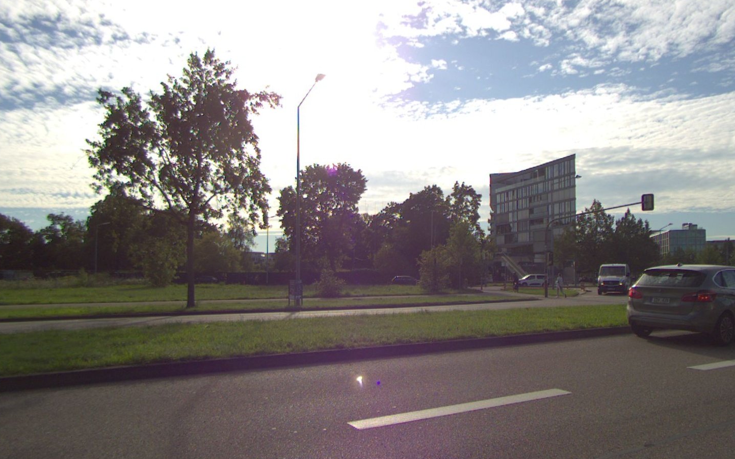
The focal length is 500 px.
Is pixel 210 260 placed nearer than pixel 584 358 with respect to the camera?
No

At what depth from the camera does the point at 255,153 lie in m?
22.3

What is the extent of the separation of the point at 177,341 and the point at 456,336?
16.0 feet

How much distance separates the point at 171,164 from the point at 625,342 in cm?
1973

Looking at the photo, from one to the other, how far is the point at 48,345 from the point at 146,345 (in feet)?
4.86

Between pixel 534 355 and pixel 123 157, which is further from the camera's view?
pixel 123 157

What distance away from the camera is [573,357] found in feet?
26.5

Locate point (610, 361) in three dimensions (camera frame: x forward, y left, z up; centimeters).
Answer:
(783, -379, -199)

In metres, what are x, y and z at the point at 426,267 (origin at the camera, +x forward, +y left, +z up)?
(38.31, -4.51, -2.79)

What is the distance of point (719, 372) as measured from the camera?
7045 millimetres

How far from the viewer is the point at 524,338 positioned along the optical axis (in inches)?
396

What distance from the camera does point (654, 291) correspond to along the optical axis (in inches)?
419

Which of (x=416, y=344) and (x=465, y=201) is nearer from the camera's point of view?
(x=416, y=344)

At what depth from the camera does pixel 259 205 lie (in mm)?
22813

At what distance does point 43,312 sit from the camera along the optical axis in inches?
694

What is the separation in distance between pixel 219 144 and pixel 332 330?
15.1 meters

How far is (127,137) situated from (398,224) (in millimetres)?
60363

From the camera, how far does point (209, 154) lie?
22.8 metres

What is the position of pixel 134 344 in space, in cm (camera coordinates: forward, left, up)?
(721, 342, -162)

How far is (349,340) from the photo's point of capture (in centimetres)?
830

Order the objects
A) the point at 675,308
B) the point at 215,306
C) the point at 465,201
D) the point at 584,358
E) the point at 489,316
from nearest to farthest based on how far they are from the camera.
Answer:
1. the point at 584,358
2. the point at 675,308
3. the point at 489,316
4. the point at 215,306
5. the point at 465,201

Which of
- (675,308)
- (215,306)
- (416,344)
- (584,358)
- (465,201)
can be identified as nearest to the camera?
(584,358)

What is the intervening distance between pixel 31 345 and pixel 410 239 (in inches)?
2862
